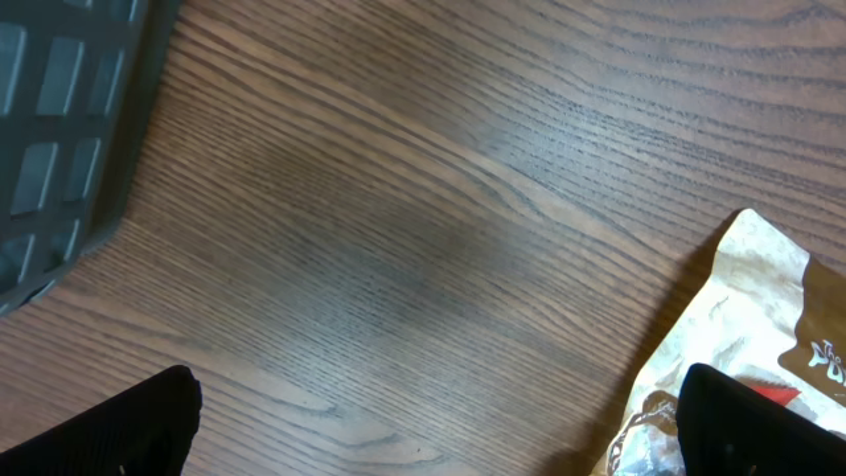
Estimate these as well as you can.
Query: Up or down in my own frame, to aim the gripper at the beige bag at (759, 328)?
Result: It's down.
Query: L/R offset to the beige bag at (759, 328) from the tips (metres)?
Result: Roughly 0.150 metres to the right.
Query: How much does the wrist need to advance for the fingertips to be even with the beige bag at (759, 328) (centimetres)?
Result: It's 8.3 centimetres.
